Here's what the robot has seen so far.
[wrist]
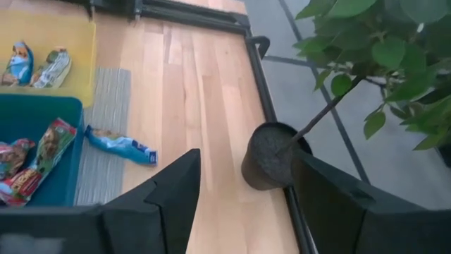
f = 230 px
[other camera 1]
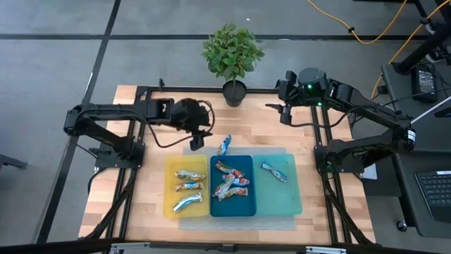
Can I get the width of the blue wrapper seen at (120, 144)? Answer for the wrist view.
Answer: About 34 millimeters.
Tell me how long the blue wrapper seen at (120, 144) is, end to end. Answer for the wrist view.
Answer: About 126 millimeters.
